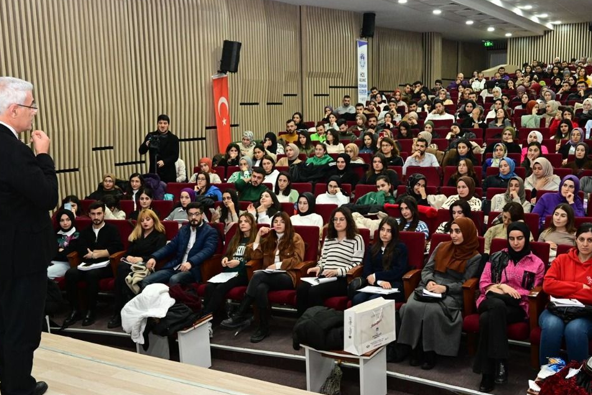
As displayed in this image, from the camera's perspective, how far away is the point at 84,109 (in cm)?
806

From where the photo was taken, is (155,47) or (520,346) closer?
(520,346)

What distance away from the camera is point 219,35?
1019cm

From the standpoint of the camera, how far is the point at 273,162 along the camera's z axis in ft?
23.7

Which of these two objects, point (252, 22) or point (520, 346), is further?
point (252, 22)

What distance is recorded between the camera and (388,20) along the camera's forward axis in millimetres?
15916

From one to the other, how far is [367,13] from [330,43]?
1.24 m

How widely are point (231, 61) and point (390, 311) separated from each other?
705 cm

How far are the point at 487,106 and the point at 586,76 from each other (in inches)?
146

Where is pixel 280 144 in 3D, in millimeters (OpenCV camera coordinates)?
(-208, -737, 9021)

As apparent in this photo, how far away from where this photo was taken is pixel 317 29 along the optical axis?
44.8 feet

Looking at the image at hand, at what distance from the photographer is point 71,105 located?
790cm

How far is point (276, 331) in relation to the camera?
4.69 metres

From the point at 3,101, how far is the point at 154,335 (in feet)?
7.82

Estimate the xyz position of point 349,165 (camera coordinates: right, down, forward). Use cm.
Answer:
(59, -35, 715)

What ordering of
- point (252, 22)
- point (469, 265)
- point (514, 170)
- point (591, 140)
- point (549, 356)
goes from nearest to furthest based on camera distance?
point (549, 356) < point (469, 265) < point (514, 170) < point (591, 140) < point (252, 22)

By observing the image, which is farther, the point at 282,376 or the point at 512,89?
the point at 512,89

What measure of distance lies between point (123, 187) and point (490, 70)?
13507 millimetres

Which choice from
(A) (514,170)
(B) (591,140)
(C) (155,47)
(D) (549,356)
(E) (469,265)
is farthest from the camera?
(C) (155,47)

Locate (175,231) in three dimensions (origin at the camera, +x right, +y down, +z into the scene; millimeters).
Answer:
(-1005, 284, 5434)

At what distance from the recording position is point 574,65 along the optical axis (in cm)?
1565

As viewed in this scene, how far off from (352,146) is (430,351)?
366 centimetres

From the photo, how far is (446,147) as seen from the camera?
8251 mm
